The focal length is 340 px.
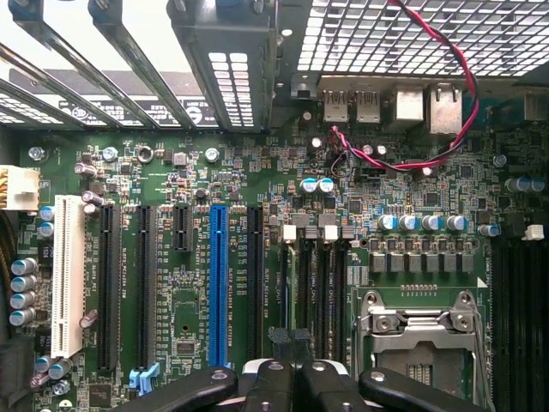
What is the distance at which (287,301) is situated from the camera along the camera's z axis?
0.191 metres

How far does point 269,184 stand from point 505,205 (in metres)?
0.143

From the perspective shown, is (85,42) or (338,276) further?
(338,276)

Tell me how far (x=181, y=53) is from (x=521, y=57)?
143mm

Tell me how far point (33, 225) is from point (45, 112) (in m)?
0.068

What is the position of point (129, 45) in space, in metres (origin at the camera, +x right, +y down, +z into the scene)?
(-0.043, -0.049, 0.101)

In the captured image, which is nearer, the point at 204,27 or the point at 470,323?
the point at 204,27

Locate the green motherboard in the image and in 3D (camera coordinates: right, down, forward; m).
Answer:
(171, 172), at (-0.059, -0.022, 0.196)

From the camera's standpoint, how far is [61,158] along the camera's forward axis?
0.635ft

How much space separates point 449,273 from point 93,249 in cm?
20.8

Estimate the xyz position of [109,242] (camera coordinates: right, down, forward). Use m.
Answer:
(-0.090, 0.018, 0.184)

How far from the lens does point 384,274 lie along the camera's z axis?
0.198 meters

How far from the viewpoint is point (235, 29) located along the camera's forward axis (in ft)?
0.293

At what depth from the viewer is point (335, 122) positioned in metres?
0.184

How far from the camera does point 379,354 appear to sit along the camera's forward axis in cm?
19.3

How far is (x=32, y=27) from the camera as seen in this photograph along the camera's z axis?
9.1cm

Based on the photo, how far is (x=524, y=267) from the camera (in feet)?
0.648

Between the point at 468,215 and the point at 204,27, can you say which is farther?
the point at 468,215
